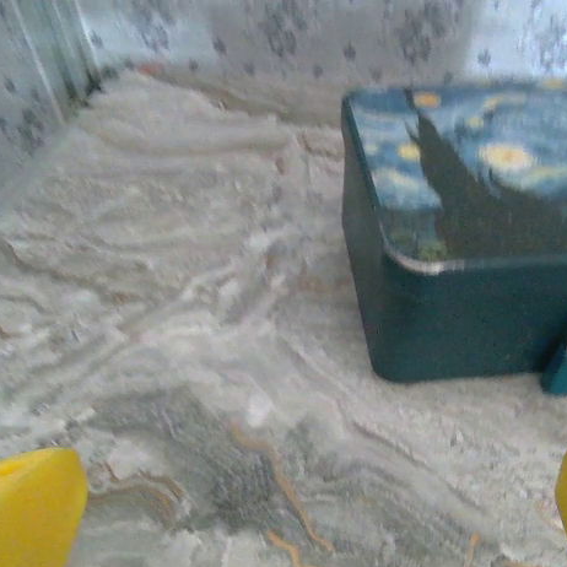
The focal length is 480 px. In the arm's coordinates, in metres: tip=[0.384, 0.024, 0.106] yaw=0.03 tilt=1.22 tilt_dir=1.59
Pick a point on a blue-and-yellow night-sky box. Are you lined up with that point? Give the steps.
Blue-and-yellow night-sky box: pixel (503, 209)
Where the gripper would land if lowered straight down: below the picture
Gap right in the picture ≈ 0.068 m
Gap up in the picture ≈ 0.106 m
Picture right, in the arm's axes = (cos(yaw), sin(yaw)) = (cos(0.03), sin(0.03)) = (1.000, 0.030)
Picture up, in the arm's axes = (-sin(yaw), cos(yaw)) = (-0.030, 1.000)
Move = gap right × picture right + gap up × picture up = 0.068 × (1.000, 0.030) + 0.106 × (-0.030, 1.000) = (0.065, 0.108) m
Target = tip + move = (0.384, 0.024) + (0.065, 0.108) = (0.449, 0.132) m
Length of the move = √(0.065² + 0.108²) = 0.126 m
Lined up (within 0.02 m)? 0.126 ≥ 0.02, so no
